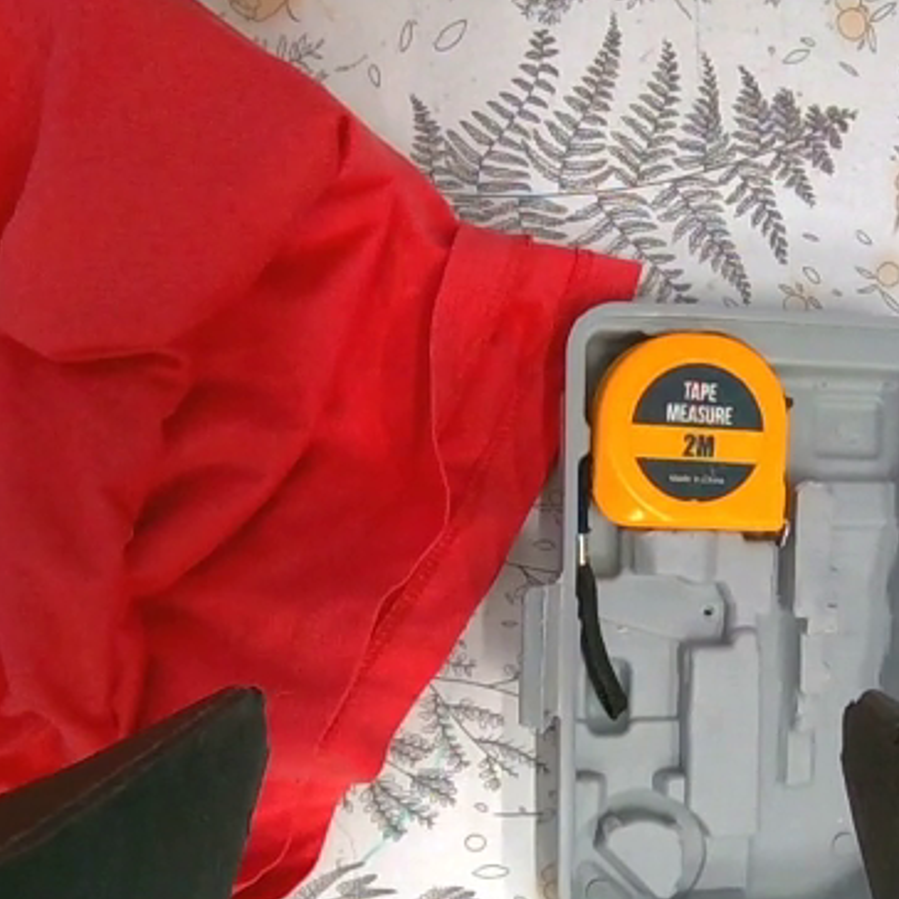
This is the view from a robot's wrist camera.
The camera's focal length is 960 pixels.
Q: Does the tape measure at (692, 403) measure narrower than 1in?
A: No.
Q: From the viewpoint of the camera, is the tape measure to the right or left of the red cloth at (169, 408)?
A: Right.
